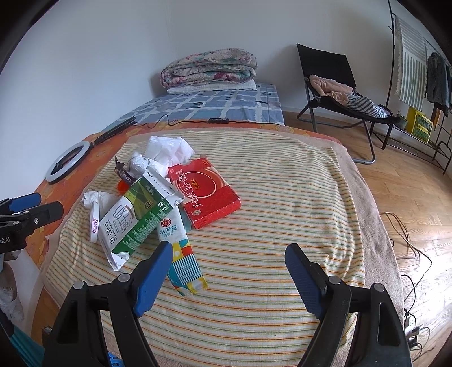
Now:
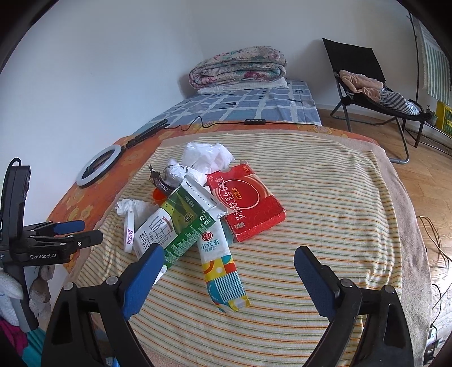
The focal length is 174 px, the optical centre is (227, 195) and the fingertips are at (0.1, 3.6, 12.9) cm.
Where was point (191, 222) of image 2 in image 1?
[150, 208]
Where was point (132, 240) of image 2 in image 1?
[97, 229]
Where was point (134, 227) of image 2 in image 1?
[99, 217]
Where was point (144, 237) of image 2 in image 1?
[108, 226]
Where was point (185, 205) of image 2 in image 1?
[146, 193]
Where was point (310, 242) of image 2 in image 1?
[266, 228]
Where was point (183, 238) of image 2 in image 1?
[143, 224]
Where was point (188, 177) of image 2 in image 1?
[150, 168]
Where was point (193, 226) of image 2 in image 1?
[152, 212]
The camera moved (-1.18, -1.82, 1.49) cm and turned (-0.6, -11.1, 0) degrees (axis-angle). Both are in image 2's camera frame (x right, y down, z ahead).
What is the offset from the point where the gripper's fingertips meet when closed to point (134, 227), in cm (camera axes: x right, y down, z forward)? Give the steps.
Match in image 1: (99, 217)
Lens distortion: large, but it mostly cancels out here
Without the rotation = (99, 217) rotated by (0.6, 11.1, 0) degrees = (145, 213)
Parallax in y = 213 - 227 = -14 px
Pixels from centre = 213 - 195 = 18 px
Depth = (focal length * move down - pixels from centre * move ahead) / parallax = (174 * (-1.82) - 18 * 1.49) / (-14) = (-316.68 - 26.82) / (-14) = -343.5 / (-14) = 24.5 cm
Right of the camera ≈ -14.7 cm
Down from the camera ≈ 5.0 cm
Offset = (right, down, depth) - fingertips = (-14.7, 5.0, 24.5) - (0.1, 3.6, 12.9) = (-14.8, 1.4, 11.6) cm
Would the fingertips close on that exact spot? no
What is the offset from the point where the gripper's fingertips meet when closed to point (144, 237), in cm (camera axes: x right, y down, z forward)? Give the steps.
Match in image 1: (108, 226)
Lens distortion: large, but it mostly cancels out here
Without the rotation = (108, 226) rotated by (0.6, 11.1, 0) degrees = (152, 221)
Parallax in y = 221 - 237 = -16 px
Pixels from centre = 221 - 195 = 26 px
Depth = (focal length * move down - pixels from centre * move ahead) / parallax = (174 * (-1.82) - 26 * 1.49) / (-16) = (-316.68 - 38.74) / (-16) = -355.42 / (-16) = 22.2 cm
Right of the camera ≈ -11.8 cm
Down from the camera ≈ 5.9 cm
Offset = (right, down, depth) - fingertips = (-11.8, 5.9, 22.2) - (0.1, 3.6, 12.9) = (-11.9, 2.3, 9.3) cm
Would the fingertips close on that exact spot? no
